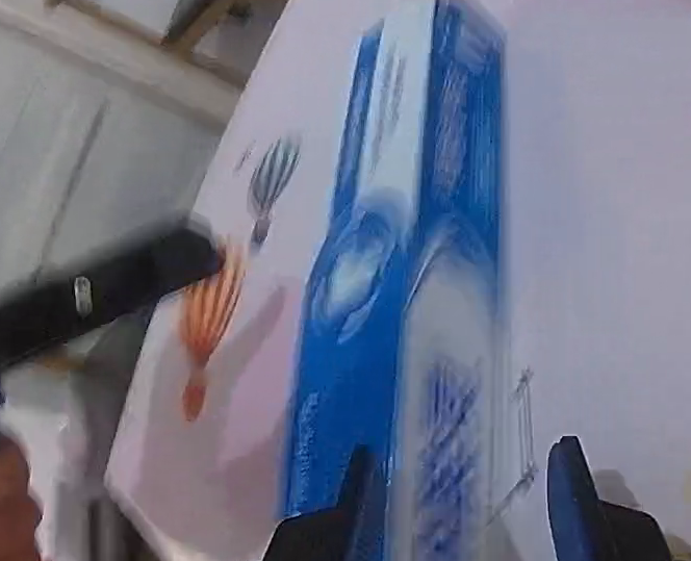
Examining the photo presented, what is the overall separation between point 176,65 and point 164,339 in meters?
1.180

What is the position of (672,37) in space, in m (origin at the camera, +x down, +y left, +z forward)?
(-0.068, -0.086, 0.150)

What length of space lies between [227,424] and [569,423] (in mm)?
174

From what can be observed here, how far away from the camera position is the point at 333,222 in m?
0.182

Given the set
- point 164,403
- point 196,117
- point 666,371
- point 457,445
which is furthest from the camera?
point 196,117

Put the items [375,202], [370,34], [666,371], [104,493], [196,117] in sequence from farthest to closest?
[196,117], [104,493], [370,34], [375,202], [666,371]

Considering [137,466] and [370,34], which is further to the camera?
[137,466]

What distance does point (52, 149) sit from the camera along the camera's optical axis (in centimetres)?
150.5

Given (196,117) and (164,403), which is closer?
(164,403)

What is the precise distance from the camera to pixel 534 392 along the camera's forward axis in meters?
0.150

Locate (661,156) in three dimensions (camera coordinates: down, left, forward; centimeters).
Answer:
(-3.1, -7.6, 14.2)

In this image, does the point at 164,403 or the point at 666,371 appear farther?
the point at 164,403

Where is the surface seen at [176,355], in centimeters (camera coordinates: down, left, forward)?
(4.0, 9.5, 34.8)

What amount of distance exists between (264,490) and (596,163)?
0.166 m

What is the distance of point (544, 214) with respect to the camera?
168 mm

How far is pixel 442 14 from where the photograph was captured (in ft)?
0.613

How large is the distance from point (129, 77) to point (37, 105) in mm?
250

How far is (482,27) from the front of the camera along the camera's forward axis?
0.656ft

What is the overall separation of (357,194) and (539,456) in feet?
0.280

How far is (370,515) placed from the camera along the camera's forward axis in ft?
0.337

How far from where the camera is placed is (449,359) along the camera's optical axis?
0.493 ft

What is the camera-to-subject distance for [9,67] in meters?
1.407

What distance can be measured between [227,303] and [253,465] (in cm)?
9.4
